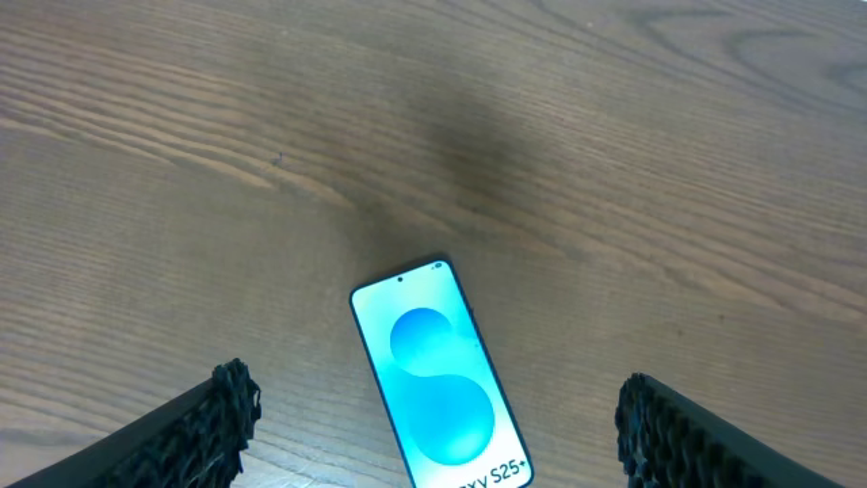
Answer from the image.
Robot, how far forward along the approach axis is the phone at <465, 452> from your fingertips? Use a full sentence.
The forward offset of the phone at <465, 452> from the gripper's fingertips along the approach axis is 12.0 centimeters.

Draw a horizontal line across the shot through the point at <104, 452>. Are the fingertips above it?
Yes.

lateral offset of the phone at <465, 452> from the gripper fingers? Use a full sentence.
Taken left-right from the claw, the phone at <465, 452> is located 1.9 centimeters to the right.

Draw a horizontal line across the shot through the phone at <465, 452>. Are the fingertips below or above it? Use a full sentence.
The fingertips appear above the phone at <465, 452> in the shot.

